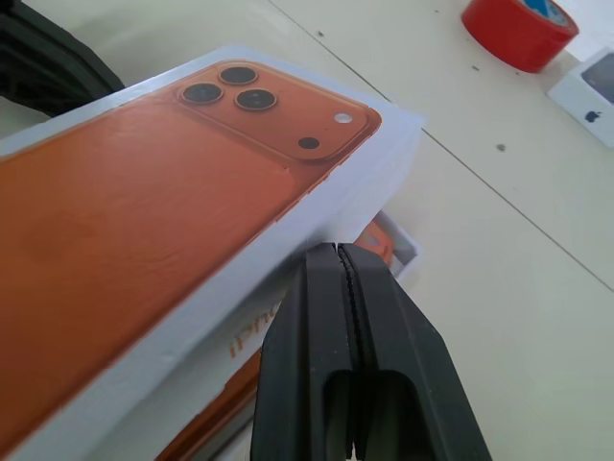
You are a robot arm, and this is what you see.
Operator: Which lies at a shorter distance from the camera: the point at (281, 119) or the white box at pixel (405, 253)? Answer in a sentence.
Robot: The point at (281, 119) is in front.
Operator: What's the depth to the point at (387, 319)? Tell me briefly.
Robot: Looks like 65 millimeters.
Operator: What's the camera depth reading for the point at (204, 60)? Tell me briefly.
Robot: Estimated at 148 millimeters.
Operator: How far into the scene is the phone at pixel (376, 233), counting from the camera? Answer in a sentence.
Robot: The camera is 168 millimeters from the phone at pixel (376, 233).
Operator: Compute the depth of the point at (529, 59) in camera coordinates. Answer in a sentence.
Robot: I'd estimate 388 millimeters.
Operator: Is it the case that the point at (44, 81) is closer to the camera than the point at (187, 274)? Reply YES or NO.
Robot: NO.
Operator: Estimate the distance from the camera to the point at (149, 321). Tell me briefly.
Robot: Around 76 millimeters.
